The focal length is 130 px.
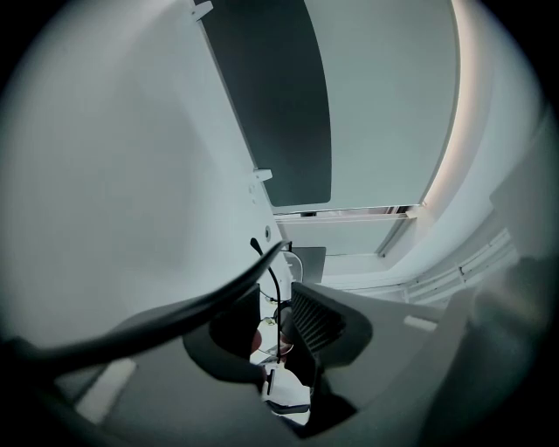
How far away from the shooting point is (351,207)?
2.625 feet

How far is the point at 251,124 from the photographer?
309 mm

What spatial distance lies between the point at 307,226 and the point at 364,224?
1.613 feet

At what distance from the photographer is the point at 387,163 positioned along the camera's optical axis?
1.810 feet

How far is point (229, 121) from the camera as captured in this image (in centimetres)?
27.6

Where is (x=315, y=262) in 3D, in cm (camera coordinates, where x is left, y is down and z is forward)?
(-25.8, 29.8, 90.9)

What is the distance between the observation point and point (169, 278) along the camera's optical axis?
14.5 centimetres

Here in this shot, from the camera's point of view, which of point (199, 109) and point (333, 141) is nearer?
point (199, 109)

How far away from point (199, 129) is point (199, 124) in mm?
11

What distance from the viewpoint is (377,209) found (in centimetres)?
96.7

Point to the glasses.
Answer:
[201,306]

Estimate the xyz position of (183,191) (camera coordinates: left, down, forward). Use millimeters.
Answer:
(151, -47, 177)

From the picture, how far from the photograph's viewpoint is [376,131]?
447 mm

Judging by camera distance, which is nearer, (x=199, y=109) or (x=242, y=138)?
(x=199, y=109)

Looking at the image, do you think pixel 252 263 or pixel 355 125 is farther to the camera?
pixel 355 125

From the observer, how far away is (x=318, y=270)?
3.284 ft

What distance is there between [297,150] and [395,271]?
179.2cm

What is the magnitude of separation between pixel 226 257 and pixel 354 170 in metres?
0.71
